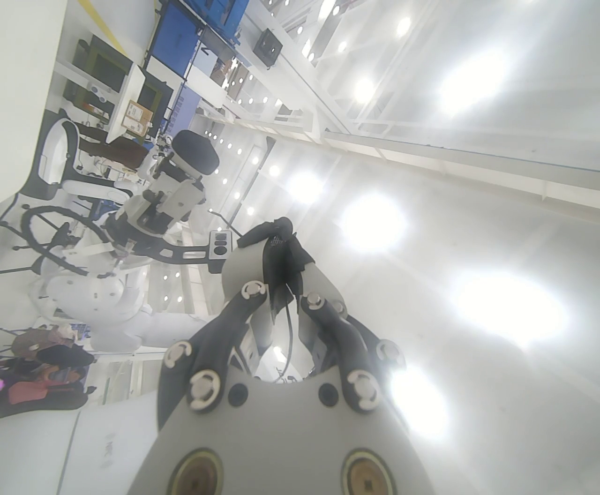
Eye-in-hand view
Check: the spot at <256, 311> nearer than 0.041 metres to camera? (yes/no)

no

How far does the camera sit from the spot at <336, 352>? Tell me briefly.

Estimated at 0.07 metres.

Which one is closer up, the spot at <189, 285> or the spot at <347, 401>? Tell me briefly.

The spot at <347, 401> is the nearer one.

How far from the spot at <376, 39> is the spot at <443, 65>? Tell me briefly.

Somewhere around 1.90 metres.

